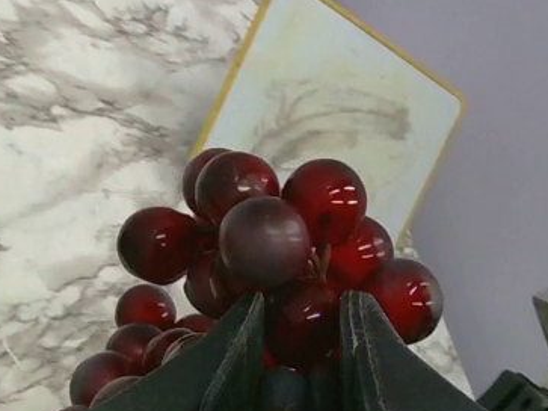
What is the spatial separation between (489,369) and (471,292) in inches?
4.21

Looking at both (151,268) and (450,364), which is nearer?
(151,268)

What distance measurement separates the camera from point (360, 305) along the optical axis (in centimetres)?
12.7

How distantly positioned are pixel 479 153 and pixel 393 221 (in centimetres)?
19.6

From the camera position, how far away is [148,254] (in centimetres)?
16.8

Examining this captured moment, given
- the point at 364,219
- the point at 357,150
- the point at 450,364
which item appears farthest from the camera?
the point at 450,364

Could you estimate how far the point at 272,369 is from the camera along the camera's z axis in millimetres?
132

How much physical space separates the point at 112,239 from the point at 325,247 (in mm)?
421

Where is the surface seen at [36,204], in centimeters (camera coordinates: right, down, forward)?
(-17.9, 0.0, 51.7)

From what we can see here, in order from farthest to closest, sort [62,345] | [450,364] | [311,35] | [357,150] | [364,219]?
[450,364]
[357,150]
[311,35]
[62,345]
[364,219]

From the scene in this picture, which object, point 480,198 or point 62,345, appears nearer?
point 62,345

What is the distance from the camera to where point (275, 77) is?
61.5 centimetres

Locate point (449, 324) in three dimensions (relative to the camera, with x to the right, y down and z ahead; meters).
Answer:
(0.248, 0.167, 0.900)

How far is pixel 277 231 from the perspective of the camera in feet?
0.468

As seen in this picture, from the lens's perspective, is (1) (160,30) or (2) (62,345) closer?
(2) (62,345)

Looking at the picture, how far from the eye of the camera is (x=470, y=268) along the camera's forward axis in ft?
2.879

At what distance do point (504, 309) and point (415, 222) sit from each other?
0.175m

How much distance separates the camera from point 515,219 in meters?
0.832

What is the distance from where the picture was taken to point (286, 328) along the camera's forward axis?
0.458 ft

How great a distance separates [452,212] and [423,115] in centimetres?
21.4

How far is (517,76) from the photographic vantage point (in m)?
0.826

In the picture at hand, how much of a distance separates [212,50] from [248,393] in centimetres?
67.5

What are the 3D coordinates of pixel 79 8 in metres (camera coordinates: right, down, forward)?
(-0.180, -0.184, 0.634)
